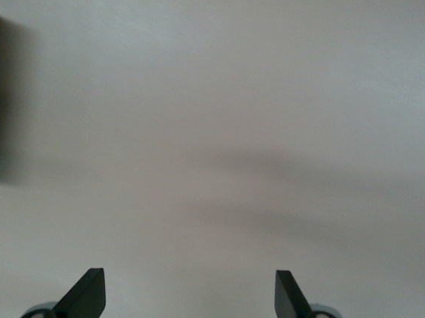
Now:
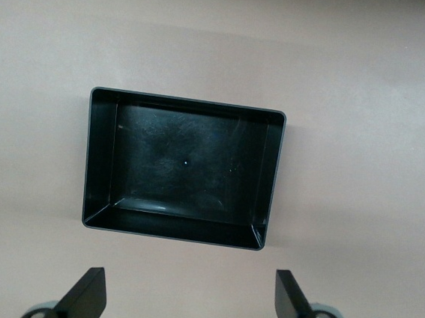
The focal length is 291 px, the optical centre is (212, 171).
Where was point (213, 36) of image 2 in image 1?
out of view
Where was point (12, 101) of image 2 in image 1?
[62, 40]
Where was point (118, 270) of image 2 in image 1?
[189, 264]
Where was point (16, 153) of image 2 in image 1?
[66, 113]
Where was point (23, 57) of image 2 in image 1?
out of view
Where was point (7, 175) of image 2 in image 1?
[53, 142]
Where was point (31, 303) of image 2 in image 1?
hidden
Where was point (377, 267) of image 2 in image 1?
out of view
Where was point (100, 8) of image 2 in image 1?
out of view
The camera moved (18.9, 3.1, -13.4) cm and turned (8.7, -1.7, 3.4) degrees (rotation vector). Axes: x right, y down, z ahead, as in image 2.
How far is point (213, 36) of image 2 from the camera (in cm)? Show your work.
Same point in image 1: out of view, so can't triangulate
Depth ≈ 54.5 cm
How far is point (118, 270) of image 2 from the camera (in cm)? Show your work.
Same point in image 1: (189, 264)
Lens distortion: small
Without the rotation = (189, 264) rotated by (-8.7, 1.7, -3.4) degrees = (204, 316)
Parallax in x = 204 - 118 = 86 px
Pixels from centre = 204 - 212 = -8 px
Depth = (focal length * move right - pixels from centre * move ahead) / parallax = (291 * 18.9 - (-8) * (-13.4)) / 86 = (5499.9 - 107.2) / 86 = 5392.7 / 86 = 62.7 cm
